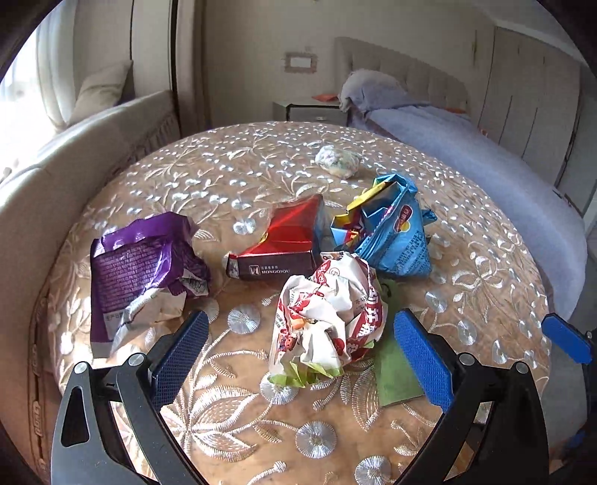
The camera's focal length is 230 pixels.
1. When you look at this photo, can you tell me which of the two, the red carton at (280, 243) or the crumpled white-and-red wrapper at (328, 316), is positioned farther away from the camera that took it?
the red carton
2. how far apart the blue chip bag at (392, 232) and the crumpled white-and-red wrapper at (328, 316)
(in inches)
3.2 inches
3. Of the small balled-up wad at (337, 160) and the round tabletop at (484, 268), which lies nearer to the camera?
the round tabletop
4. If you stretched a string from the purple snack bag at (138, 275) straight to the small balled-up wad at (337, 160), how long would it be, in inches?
10.6 inches
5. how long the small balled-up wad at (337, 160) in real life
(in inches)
2.5 inches
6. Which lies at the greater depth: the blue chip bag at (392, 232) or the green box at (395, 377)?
the blue chip bag
